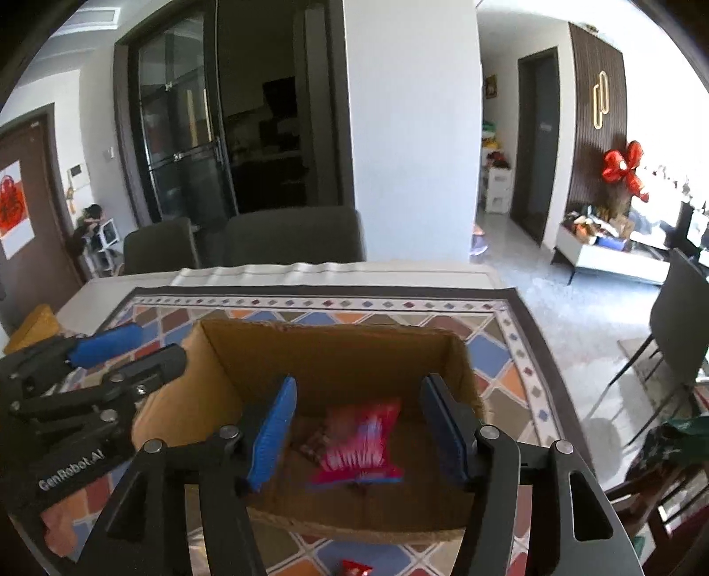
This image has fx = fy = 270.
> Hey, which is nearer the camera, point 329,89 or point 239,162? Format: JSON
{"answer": "point 329,89"}
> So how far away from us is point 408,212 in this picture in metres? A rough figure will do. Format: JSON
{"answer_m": 1.3}
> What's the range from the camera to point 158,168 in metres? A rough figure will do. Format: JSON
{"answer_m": 1.3}
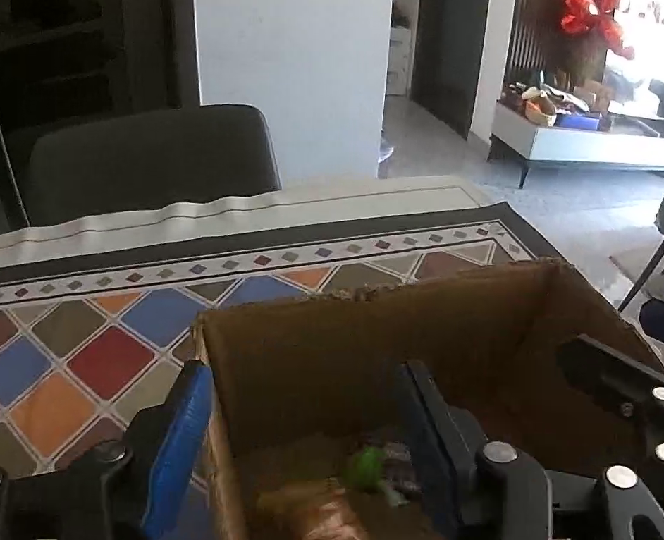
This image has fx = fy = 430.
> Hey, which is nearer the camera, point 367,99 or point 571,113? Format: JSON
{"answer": "point 367,99"}
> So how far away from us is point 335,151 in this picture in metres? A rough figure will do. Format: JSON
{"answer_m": 1.4}
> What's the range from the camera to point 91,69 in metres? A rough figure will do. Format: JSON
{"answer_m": 2.5}
